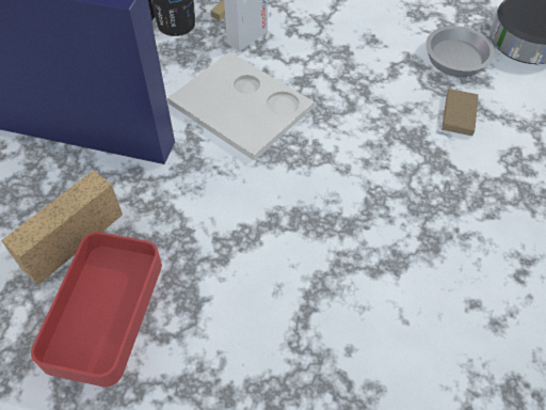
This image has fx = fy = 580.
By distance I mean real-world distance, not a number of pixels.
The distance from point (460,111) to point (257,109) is 0.201 m.
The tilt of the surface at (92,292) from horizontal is 0°.
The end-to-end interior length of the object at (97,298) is 0.110 m.
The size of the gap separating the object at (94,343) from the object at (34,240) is 0.007 m.
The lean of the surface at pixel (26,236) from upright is 90°.
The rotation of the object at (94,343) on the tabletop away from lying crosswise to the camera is 78°.
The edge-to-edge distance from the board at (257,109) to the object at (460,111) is 0.128 m.
